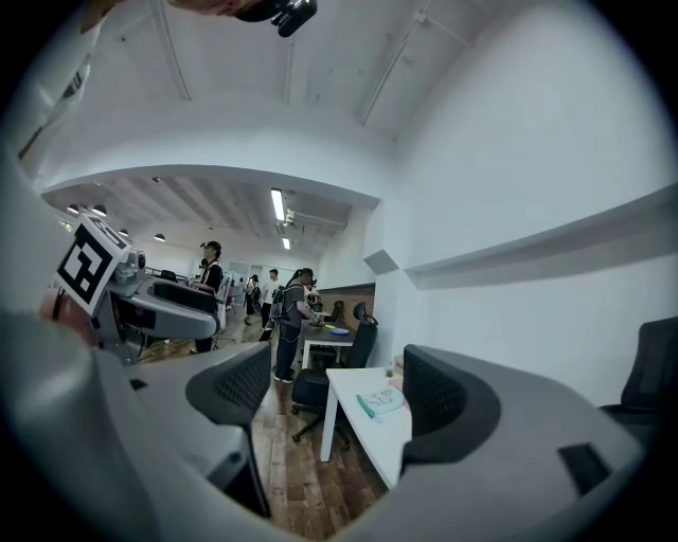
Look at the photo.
hey which is further back, point (248, 148) or point (459, 217) point (248, 148)
distance from camera to point (409, 394) (millimeters)? No need to be exact. ~69 mm
Check which of point (385, 191) and point (410, 304) is farther from the camera. point (385, 191)
Calculate the distance from point (409, 394) to point (380, 200). Use millimeters. No need to be exact. ~1560 mm
Estimate the distance from the camera to point (380, 200). Use millimeters. No need to be exact. ~1413 mm
